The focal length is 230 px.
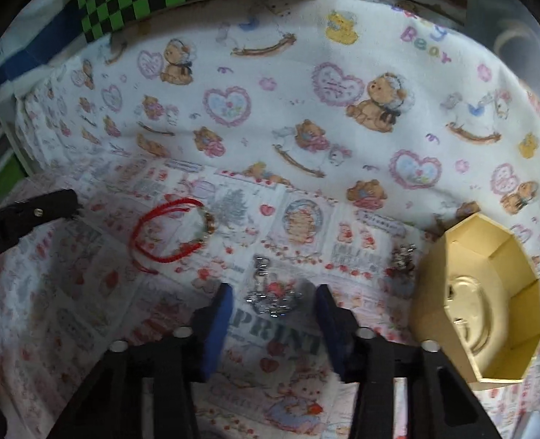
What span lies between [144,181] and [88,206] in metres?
0.064

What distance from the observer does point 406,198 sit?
0.453 ft

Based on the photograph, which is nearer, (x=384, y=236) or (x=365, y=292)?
(x=365, y=292)

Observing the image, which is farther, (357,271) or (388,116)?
(357,271)

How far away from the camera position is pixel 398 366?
58mm

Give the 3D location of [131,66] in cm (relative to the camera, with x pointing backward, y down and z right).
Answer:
(-12.2, -12.3, -11.0)

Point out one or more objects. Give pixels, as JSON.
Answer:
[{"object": "silver chain", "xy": [271, 297]}, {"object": "clear tub", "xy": [519, 44]}, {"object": "gold box", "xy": [483, 308]}, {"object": "red string bracelet", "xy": [168, 238]}]

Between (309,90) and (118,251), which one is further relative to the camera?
(118,251)

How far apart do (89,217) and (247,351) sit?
0.174 meters

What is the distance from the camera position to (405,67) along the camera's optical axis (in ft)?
0.253

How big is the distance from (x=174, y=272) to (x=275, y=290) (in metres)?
0.064

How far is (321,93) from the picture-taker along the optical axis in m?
0.109

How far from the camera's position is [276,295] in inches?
4.87

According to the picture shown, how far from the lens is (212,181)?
0.177 m

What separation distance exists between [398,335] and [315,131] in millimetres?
135

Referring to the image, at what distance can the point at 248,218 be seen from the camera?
0.156 metres

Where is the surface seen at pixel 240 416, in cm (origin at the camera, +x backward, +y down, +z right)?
(-8.0, 9.9, -1.6)

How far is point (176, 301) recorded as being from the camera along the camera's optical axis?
0.119 metres
